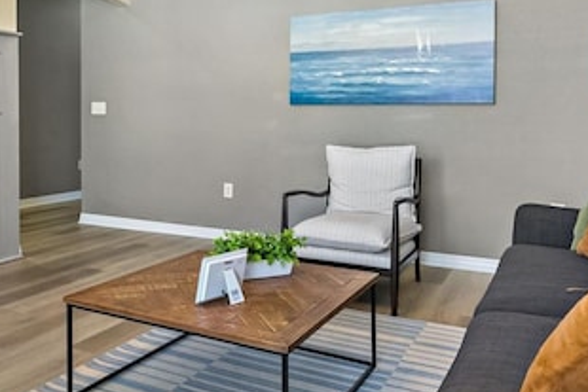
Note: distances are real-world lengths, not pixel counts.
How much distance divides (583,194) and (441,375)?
2.08 meters

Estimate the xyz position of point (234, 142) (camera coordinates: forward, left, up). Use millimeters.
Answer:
(5073, 534, 471)

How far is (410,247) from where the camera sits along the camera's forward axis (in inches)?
156

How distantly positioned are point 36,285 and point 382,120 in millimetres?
2715

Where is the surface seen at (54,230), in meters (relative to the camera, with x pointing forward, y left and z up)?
(5.41, 2.29, -0.32)

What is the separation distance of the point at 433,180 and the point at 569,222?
56.4 inches

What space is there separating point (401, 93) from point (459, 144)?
1.79ft

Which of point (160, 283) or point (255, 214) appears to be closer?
point (160, 283)

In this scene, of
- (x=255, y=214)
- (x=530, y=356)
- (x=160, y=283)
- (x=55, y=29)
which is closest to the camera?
(x=530, y=356)

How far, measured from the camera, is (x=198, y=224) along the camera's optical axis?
209 inches

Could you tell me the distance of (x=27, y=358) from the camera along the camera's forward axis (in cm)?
262

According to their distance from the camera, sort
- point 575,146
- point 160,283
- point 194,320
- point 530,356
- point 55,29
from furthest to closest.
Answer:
1. point 55,29
2. point 575,146
3. point 160,283
4. point 194,320
5. point 530,356

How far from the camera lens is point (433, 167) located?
4.43 meters

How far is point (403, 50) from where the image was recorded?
4.39 m

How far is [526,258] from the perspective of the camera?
8.97 feet

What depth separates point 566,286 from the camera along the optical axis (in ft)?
7.57

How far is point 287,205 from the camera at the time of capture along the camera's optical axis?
161 inches

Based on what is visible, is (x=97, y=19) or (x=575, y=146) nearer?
(x=575, y=146)

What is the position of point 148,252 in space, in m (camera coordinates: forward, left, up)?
(4.64, 1.16, -0.44)

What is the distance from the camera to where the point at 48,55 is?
261 inches

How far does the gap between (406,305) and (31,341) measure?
81.4 inches

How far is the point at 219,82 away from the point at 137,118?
950 mm

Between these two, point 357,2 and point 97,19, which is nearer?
point 357,2
